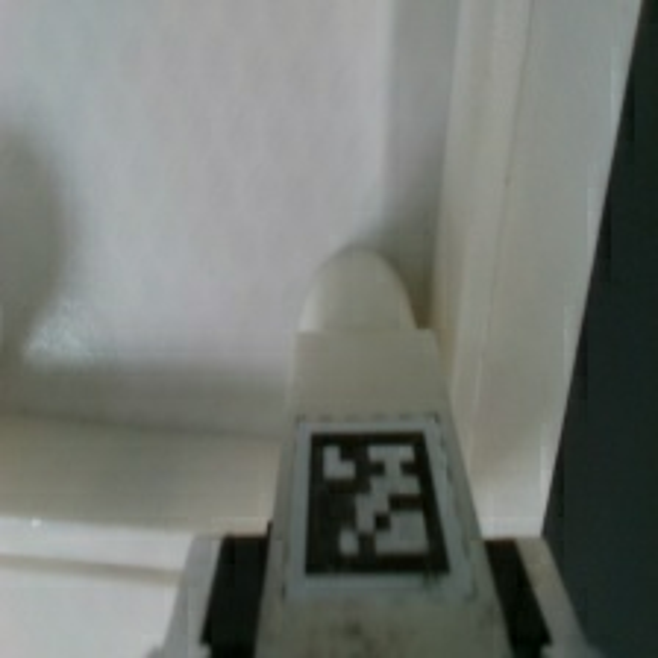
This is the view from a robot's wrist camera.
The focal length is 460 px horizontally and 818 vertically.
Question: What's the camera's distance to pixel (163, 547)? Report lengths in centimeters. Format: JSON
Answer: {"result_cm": 11.5}

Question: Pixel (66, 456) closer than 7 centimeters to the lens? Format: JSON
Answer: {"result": false}

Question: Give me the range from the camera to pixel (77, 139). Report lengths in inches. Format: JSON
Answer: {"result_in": 4.6}

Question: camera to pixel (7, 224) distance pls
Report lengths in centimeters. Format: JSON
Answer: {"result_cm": 12.2}

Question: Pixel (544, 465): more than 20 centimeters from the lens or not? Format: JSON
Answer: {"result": false}

